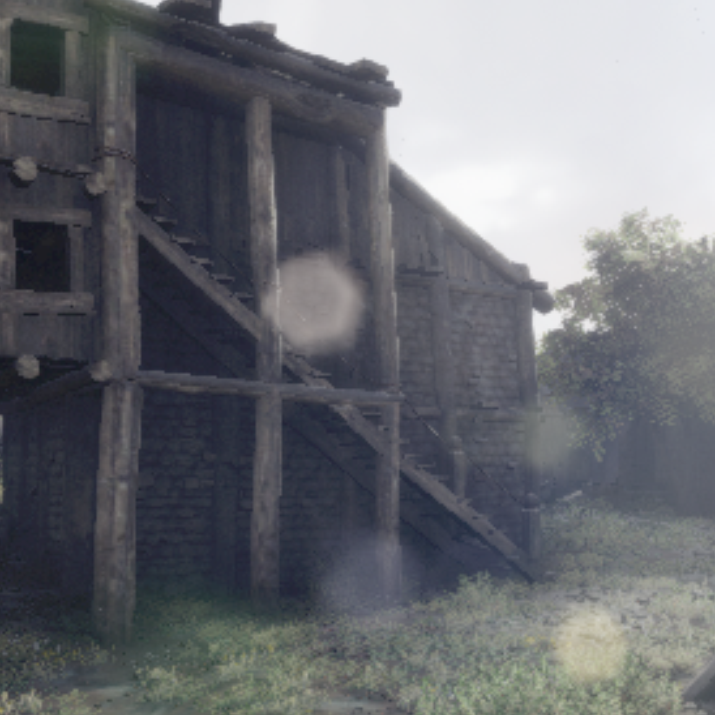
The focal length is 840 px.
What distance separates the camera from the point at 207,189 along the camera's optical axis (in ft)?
54.8

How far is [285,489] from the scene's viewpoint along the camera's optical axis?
1650 cm

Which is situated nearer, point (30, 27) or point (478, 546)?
point (30, 27)

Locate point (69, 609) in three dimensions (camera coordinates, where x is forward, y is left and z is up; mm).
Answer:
(13938, 4658, -4192)

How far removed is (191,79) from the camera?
573 inches

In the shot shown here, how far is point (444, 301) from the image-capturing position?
18.8 meters

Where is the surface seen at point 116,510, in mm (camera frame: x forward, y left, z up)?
(12744, 3503, -2334)

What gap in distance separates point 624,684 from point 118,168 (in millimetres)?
10371

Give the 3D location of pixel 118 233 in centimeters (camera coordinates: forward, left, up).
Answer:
(1353, 344, 171)

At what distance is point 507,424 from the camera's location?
19.3 m

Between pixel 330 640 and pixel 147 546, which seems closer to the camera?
pixel 330 640

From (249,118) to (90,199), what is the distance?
3004mm

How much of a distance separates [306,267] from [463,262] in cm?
392

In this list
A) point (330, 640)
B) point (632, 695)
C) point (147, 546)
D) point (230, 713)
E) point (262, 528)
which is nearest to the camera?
point (632, 695)

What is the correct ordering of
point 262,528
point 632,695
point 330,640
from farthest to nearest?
point 262,528 > point 330,640 > point 632,695

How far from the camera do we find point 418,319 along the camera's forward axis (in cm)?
1860

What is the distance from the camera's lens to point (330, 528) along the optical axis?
16.8 metres

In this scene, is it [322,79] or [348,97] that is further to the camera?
[348,97]

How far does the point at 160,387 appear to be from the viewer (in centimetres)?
1346

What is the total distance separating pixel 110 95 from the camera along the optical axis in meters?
13.9

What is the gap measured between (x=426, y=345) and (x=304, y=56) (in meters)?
6.22

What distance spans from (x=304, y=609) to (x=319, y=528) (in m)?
3.40

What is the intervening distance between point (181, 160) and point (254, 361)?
3.86 meters
